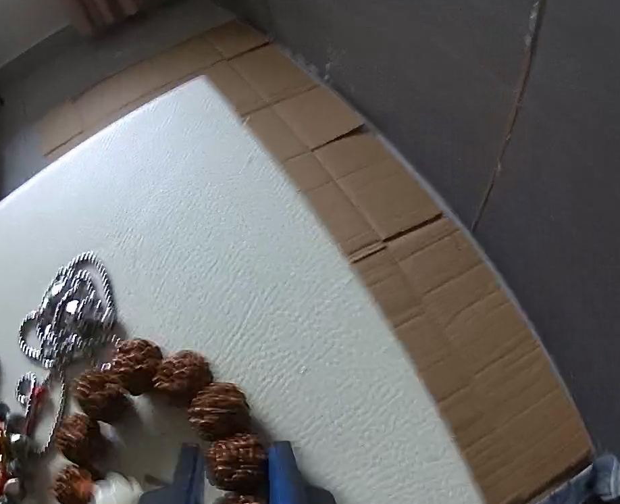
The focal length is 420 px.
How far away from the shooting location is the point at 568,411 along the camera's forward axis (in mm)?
503

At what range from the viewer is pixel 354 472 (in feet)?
0.365

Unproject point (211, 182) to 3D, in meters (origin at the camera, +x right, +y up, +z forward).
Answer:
(-0.042, 0.031, 0.177)

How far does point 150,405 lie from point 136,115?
0.163 metres

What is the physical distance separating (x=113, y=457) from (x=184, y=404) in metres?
0.035

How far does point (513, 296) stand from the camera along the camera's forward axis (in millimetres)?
607

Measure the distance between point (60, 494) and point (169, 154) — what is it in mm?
156

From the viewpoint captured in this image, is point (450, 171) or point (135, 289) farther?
point (450, 171)

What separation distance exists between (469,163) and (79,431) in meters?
0.607

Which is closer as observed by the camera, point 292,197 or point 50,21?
point 292,197

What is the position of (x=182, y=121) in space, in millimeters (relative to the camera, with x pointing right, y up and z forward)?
(-62, 70, 203)

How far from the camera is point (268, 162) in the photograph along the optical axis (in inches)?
7.02

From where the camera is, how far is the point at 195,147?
7.51 inches

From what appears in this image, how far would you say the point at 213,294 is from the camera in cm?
14.9

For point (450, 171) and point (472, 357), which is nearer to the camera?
point (472, 357)

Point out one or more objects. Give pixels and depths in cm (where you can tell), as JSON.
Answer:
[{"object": "white bead", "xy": [115, 494], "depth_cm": 9.6}, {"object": "brown rudraksha bracelet", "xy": [186, 420]}]

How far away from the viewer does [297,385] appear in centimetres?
12.8

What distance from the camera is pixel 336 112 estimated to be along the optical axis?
33.66 inches
